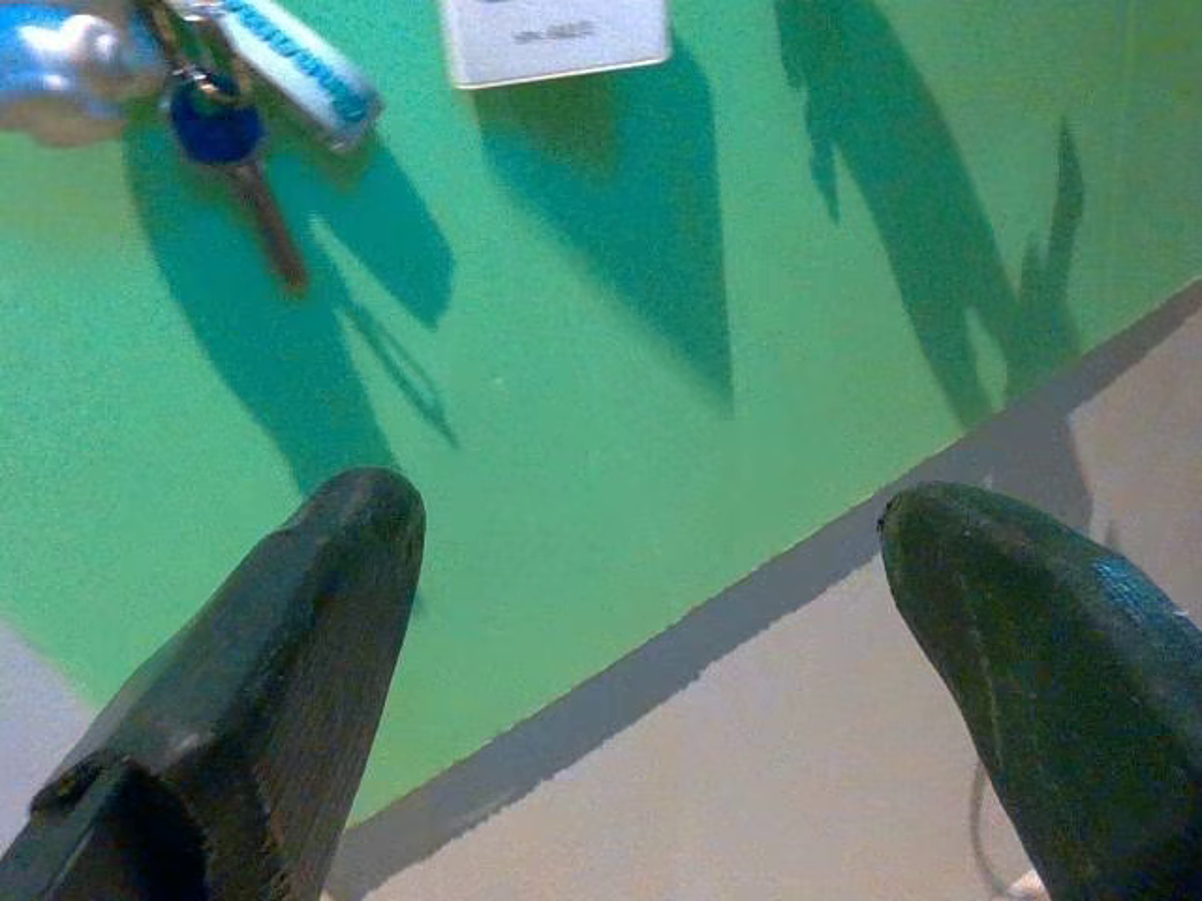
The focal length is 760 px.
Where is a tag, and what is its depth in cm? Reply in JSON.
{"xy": [502, 42], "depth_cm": 17.1}
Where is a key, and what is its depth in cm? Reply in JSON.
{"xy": [218, 136], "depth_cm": 15.4}
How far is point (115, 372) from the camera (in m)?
0.177
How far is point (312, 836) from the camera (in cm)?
7.0
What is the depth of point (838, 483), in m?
0.312
